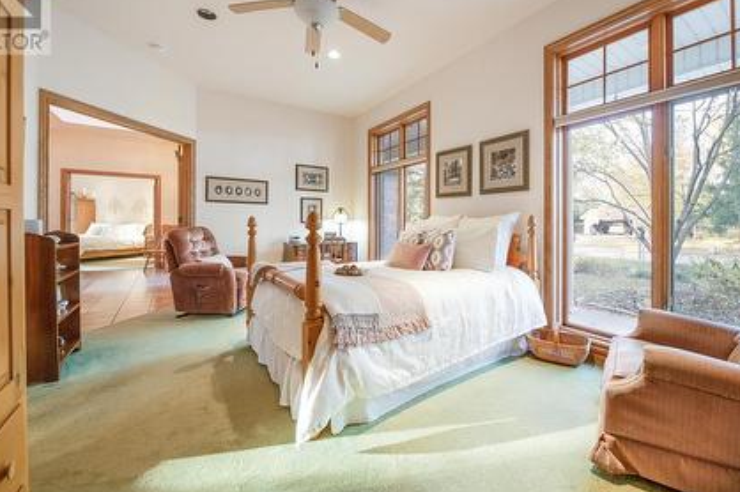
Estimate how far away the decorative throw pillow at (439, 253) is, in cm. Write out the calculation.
Opposite edges: (442, 231), (442, 270)
True size ≈ 33.1 cm
Size in pixels = 270 − 231 = 39 px
Focal length ≈ 350 px
Depth = focal length × true size / size in pixels = 350 × 33.1 / 39 = 297.1 cm
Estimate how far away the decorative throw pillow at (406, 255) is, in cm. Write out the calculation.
Opposite edges: (390, 255), (428, 255)
True size ≈ 32.8 cm
Size in pixels = 428 − 390 = 38 px
Depth = focal length × true size / size in pixels = 350 × 32.8 / 38 = 302.1 cm
